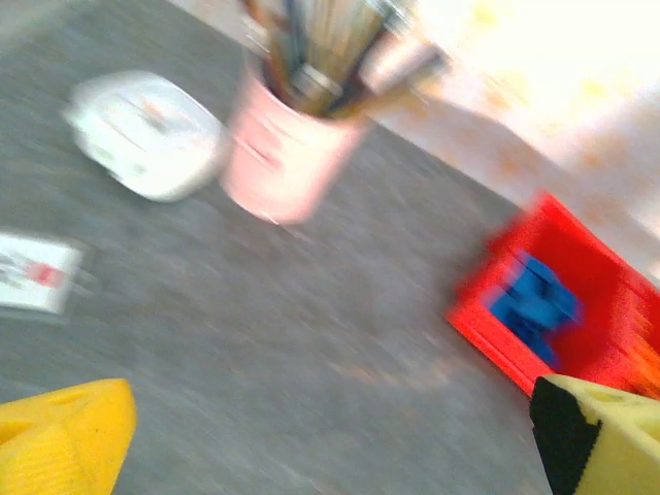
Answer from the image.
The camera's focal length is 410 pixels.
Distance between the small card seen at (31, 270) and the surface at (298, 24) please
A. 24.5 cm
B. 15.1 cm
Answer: A. 24.5 cm
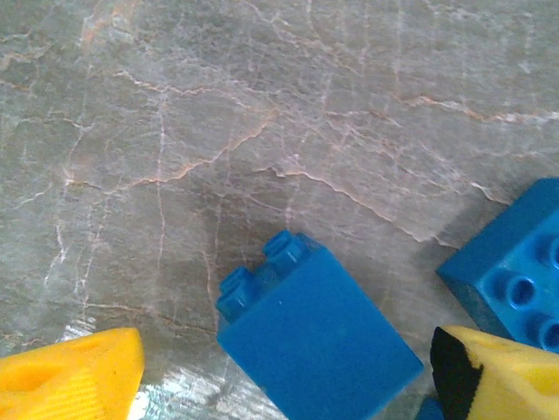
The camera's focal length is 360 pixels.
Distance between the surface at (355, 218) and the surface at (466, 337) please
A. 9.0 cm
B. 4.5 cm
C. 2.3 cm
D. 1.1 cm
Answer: B. 4.5 cm
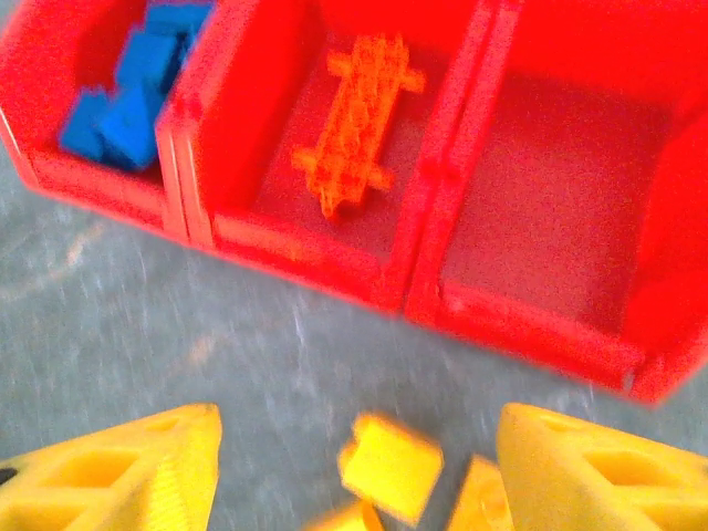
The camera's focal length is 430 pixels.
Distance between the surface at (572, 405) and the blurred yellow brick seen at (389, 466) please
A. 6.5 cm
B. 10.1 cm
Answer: B. 10.1 cm
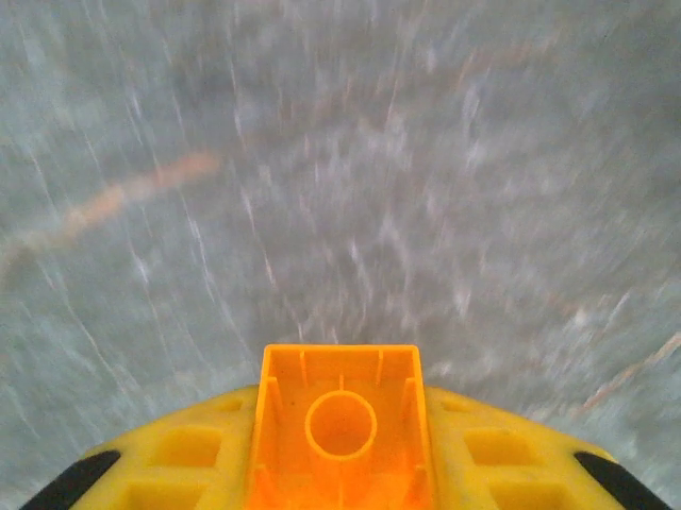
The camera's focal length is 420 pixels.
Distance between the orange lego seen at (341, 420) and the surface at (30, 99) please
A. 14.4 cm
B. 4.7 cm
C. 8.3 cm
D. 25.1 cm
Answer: A. 14.4 cm
